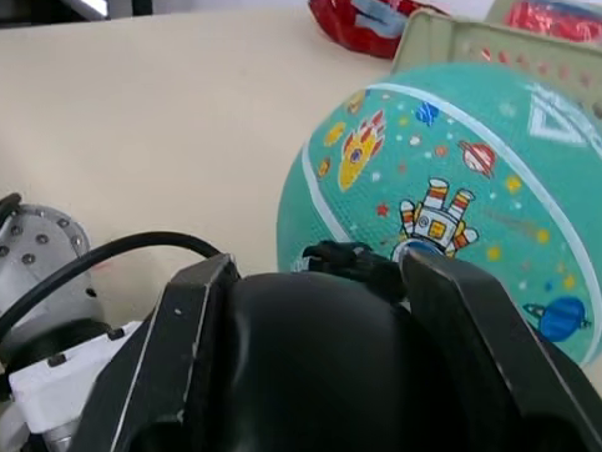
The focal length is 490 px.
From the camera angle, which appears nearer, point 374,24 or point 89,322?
point 89,322

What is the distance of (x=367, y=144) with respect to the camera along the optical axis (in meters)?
0.206

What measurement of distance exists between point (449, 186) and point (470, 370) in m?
0.129

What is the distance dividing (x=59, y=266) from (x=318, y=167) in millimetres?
129

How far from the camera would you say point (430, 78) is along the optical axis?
233 mm

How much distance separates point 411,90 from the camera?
0.221m

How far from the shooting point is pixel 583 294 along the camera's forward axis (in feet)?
0.624

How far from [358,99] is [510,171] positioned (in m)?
0.080

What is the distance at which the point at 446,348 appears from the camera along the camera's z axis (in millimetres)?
73

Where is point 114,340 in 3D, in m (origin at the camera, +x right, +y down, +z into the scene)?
(-0.067, 0.041, 0.167)

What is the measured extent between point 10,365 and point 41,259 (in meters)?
0.049

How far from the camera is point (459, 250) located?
0.182m

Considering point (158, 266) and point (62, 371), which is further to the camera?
point (158, 266)

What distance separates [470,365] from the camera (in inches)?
2.57

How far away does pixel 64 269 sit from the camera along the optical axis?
0.596 ft

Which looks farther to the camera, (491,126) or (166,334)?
(491,126)

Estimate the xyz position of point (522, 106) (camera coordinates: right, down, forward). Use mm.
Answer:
(91, -49, 204)

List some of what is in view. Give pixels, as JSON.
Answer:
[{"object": "black handle", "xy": [320, 406]}]
